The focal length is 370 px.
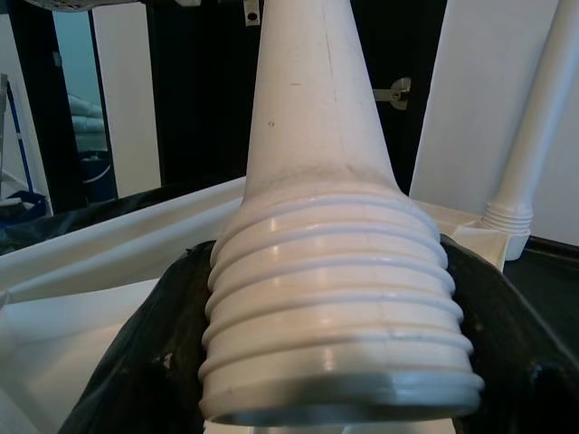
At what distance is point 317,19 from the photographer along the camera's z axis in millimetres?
88

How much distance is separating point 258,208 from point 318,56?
0.04 metres

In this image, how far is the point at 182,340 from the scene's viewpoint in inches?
2.39

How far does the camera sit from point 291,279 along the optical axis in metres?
0.06

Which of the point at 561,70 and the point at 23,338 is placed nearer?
the point at 23,338

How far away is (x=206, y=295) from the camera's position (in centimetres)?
6.9

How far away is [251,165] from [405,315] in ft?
0.14

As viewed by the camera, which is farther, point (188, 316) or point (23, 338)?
point (23, 338)

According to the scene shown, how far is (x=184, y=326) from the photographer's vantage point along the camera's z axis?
63mm

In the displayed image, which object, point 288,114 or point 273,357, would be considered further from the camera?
point 288,114

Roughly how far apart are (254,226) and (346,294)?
0.02m

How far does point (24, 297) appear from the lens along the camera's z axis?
244 mm

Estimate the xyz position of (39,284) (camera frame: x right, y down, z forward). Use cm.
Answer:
(-17.3, 5.0, 25.5)

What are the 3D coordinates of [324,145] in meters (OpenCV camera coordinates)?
(0.007, -0.013, 0.071)

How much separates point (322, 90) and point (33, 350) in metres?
0.24

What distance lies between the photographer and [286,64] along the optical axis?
8.3 cm

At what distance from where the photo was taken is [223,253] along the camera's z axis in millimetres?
67

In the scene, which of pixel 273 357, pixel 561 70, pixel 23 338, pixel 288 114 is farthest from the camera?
pixel 561 70

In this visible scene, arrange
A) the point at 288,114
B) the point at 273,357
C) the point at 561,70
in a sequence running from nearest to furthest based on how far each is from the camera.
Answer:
the point at 273,357
the point at 288,114
the point at 561,70

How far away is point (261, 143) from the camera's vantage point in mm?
77

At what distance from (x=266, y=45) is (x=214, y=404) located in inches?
3.09

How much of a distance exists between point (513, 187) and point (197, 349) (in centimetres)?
39.9

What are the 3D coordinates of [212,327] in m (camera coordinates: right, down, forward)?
(-0.013, 0.019, 0.061)
